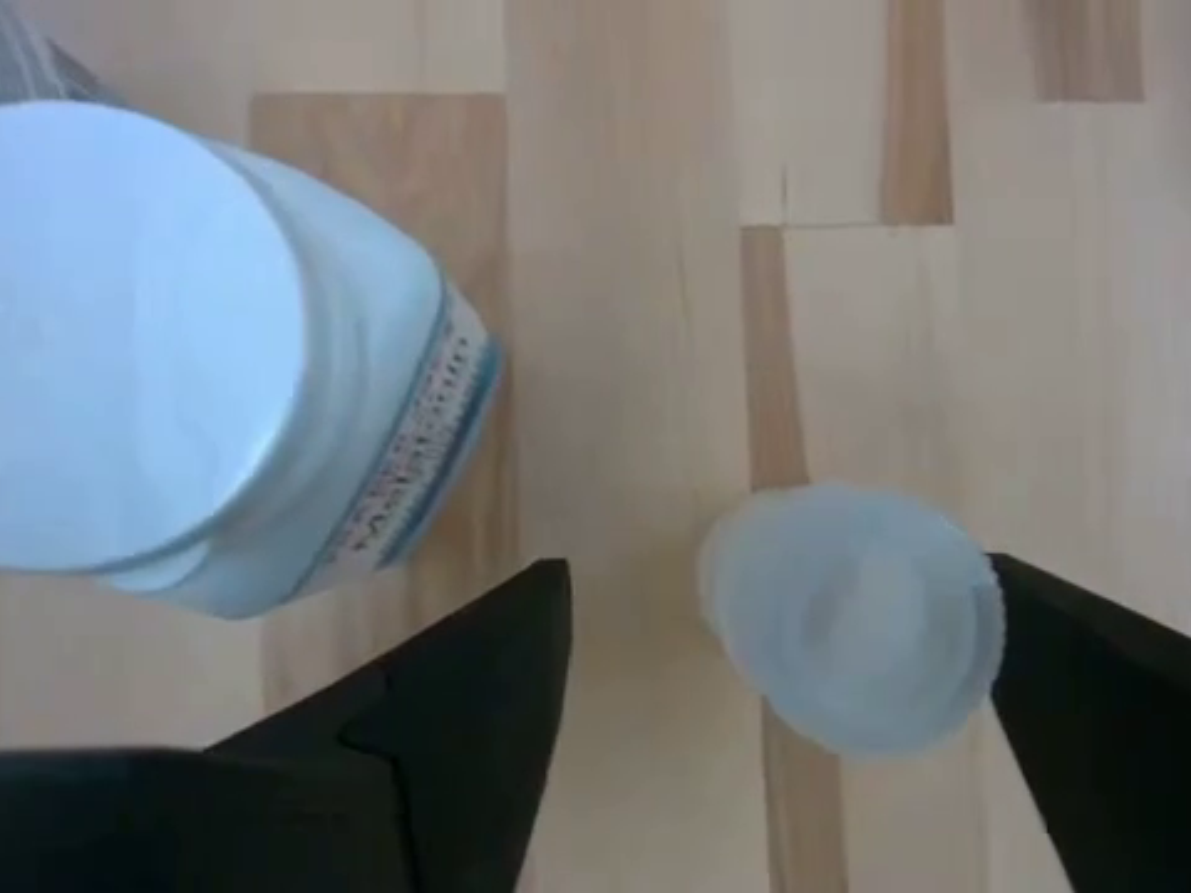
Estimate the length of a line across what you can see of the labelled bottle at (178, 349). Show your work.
Actual size: about 3.8 cm
Opposite edges: (127, 588), (222, 144)
Apparent size = sqrt((222 - 127)^2 + (588 - 144)^2) = 454 px
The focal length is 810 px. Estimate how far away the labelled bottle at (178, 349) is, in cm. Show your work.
Depth = focal length * actual size / apparent size = 810 * 3.8 / 454 = 6.8 cm
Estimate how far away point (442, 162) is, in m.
0.150
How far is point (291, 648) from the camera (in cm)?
14.4
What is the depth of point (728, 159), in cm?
15.6
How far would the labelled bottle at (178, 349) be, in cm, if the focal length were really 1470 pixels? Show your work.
Depth = focal length * actual size / apparent size = 1470 * 3.8 / 454 = 12.3 cm
